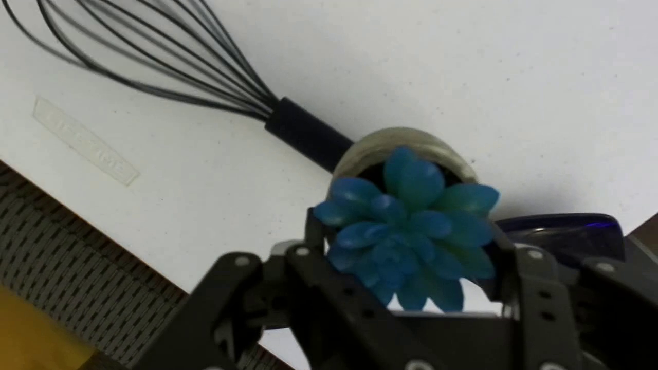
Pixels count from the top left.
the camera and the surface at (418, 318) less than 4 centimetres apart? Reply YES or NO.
NO

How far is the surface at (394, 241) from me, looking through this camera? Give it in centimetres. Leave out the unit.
12.7

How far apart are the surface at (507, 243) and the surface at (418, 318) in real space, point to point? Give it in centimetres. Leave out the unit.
5.7

